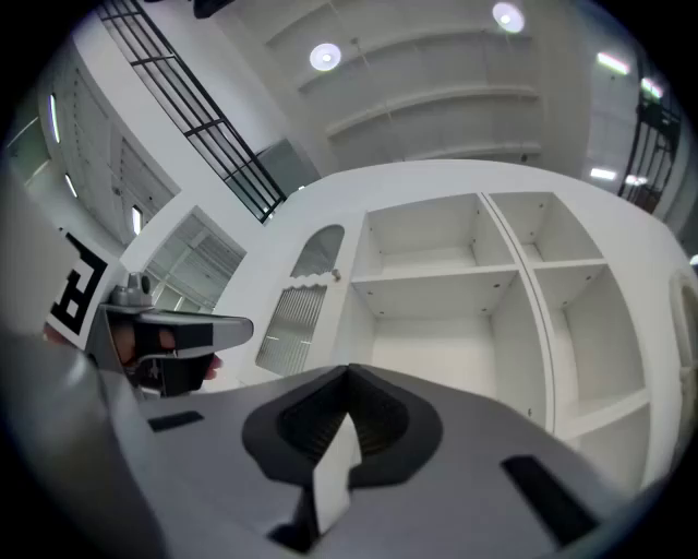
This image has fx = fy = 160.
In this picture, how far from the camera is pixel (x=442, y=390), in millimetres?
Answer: 62 mm
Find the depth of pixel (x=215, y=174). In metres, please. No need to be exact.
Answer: 1.34 m
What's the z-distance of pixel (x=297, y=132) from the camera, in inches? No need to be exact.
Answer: 100 in
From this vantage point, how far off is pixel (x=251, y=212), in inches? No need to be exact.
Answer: 70 in
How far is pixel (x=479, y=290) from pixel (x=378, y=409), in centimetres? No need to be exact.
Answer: 40 cm
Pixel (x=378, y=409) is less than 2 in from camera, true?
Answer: no
